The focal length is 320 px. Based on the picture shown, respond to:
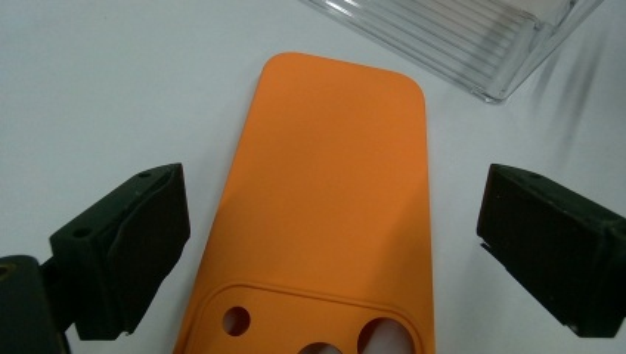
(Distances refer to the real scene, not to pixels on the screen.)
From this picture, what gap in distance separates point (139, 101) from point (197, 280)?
89 millimetres

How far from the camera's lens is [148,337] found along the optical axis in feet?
0.322

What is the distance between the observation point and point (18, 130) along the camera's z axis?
127mm

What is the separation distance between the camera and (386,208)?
115 millimetres

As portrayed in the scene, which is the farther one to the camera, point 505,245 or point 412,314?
point 412,314

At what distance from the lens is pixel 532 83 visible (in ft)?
0.583

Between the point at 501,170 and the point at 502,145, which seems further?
the point at 502,145

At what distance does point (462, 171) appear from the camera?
0.143 meters

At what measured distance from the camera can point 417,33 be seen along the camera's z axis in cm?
18.4

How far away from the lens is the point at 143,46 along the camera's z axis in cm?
15.7

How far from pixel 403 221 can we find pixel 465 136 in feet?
0.220

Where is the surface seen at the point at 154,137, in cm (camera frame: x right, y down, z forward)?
(-6.6, -1.6, 13.3)

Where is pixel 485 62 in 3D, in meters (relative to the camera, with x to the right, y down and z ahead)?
(0.096, -0.064, 0.178)

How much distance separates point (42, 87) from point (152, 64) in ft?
0.151

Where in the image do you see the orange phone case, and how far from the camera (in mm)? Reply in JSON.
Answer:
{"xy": [332, 183], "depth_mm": 118}

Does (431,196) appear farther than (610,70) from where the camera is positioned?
No

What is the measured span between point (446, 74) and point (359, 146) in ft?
0.267

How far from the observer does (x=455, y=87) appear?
0.169 metres
